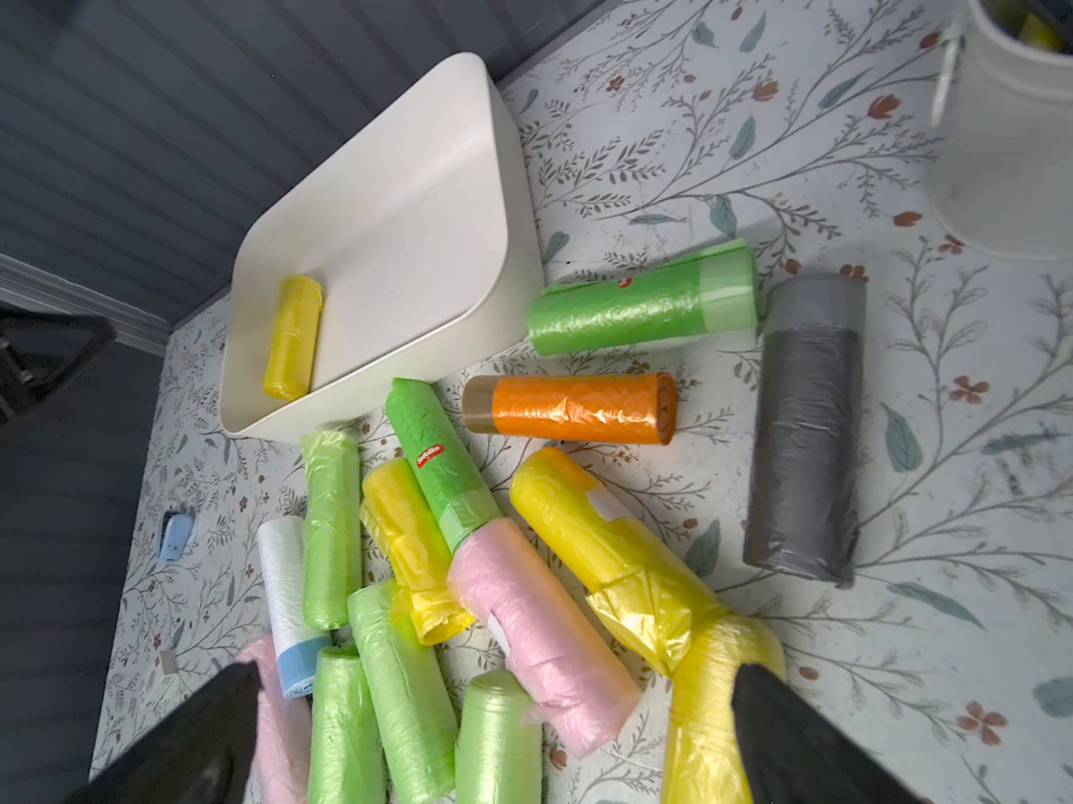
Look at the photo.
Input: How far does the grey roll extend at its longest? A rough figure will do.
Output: 14 cm
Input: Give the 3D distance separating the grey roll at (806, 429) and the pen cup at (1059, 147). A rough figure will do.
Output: 13 cm
